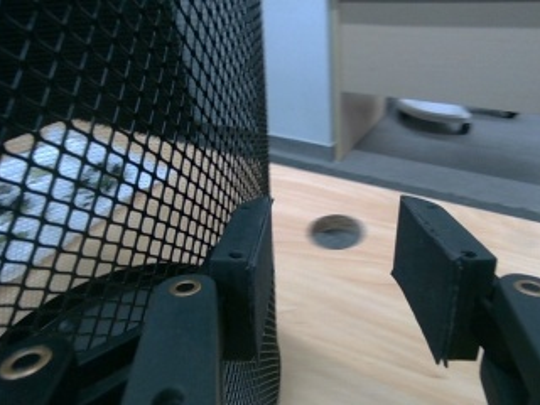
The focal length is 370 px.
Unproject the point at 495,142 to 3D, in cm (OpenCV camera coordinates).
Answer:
(105.4, -28.1, 162.1)

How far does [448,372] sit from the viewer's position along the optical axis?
0.682ft

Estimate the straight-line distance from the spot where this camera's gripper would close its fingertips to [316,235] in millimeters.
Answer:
218

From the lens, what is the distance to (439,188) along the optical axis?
1.388 metres

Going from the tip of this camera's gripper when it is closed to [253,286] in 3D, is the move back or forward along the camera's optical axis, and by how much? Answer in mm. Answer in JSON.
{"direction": "back", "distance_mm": 38}

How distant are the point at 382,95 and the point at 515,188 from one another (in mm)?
626

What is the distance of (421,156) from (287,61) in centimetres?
72.0

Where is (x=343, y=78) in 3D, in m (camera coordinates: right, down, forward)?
(0.299, -0.502, 1.462)

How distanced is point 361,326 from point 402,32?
1262mm

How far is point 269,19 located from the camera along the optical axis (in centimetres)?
146.7

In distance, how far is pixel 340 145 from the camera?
1.627 metres

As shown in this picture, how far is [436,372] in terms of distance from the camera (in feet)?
0.686

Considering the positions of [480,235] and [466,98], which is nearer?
[480,235]

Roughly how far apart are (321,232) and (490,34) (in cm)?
112.4

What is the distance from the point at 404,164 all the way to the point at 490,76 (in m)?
0.516

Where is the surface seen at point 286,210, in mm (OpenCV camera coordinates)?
(17, 8, 364)

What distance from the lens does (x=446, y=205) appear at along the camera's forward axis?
0.340 metres

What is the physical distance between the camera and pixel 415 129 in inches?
71.88

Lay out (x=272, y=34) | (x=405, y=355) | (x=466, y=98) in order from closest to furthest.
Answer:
(x=405, y=355) < (x=466, y=98) < (x=272, y=34)

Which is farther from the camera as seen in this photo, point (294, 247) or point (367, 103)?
point (367, 103)

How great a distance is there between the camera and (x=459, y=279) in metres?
0.068

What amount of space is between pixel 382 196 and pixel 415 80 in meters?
1.107

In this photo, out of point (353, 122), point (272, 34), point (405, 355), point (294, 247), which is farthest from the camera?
point (353, 122)

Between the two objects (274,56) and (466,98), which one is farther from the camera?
(274,56)

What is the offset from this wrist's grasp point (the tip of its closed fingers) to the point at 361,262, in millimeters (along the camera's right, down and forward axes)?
(56, 42, 181)

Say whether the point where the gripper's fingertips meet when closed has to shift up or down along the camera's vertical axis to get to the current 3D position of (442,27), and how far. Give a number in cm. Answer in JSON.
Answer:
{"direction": "up", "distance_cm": 57.8}

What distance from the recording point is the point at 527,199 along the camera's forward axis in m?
1.260
